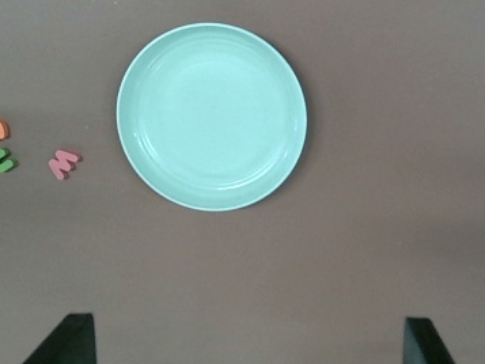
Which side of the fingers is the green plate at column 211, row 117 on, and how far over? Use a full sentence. The horizontal offset in the image from the tool tip to the green plate is 2.7 in to the left.
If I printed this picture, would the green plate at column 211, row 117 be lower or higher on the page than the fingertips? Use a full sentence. The green plate at column 211, row 117 is higher in the picture.
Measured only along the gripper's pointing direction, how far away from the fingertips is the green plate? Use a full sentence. For the fingertips to be even with the green plate, the arm must advance 16.1 in.
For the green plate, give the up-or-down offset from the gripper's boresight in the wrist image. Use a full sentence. The vertical component of the green plate's offset from the gripper axis, in the wrist image, is 1.4 in up.
